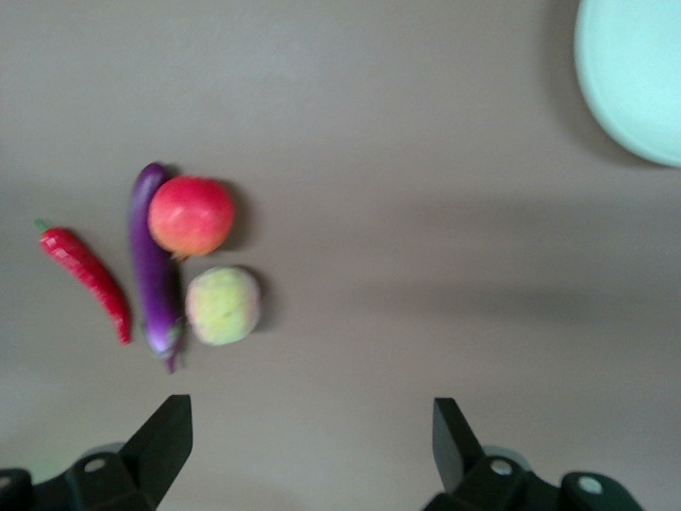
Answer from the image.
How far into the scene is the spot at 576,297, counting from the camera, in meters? 0.410
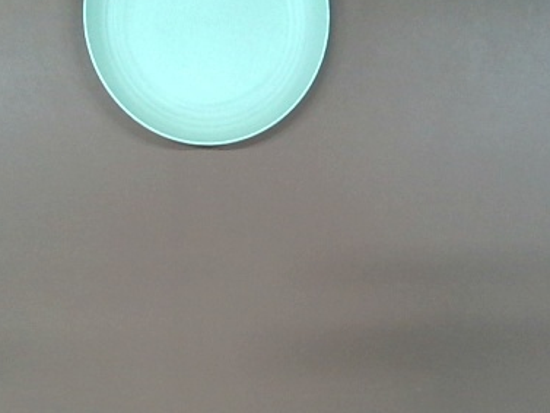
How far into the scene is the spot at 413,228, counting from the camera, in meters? 0.603
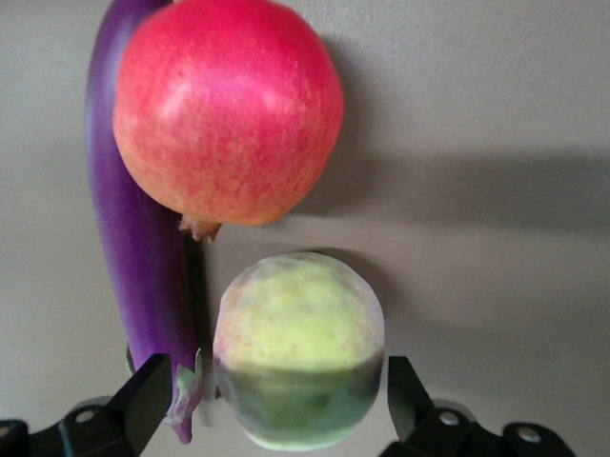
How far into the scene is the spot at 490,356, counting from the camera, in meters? 0.172
